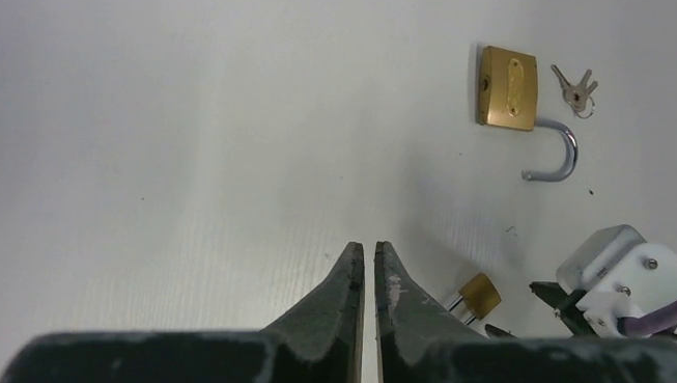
Query: Find the real distance, not the image one, between pixel column 23, row 247 and pixel column 162, row 312.
Result: 8.6 centimeters
Query: Along the viewing direction, how far away is pixel column 23, row 247?
Result: 27.4 centimeters
Query: I need the actual distance from pixel column 174, row 296 to pixel column 264, row 159, not the on-screen one.
Result: 10.7 centimeters
